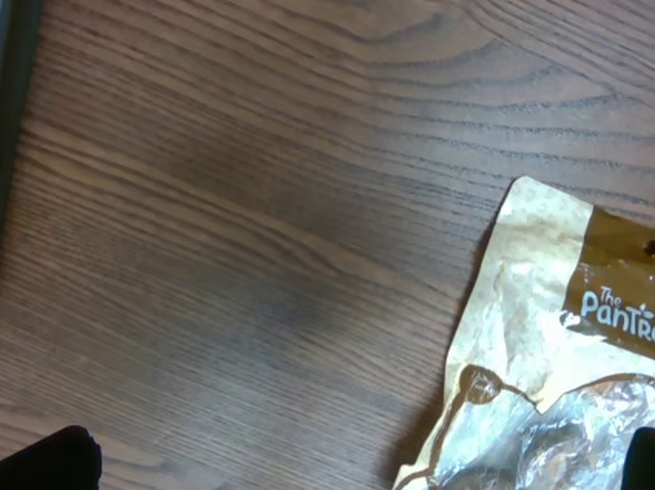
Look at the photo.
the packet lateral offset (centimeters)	13 right
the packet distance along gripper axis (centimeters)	14
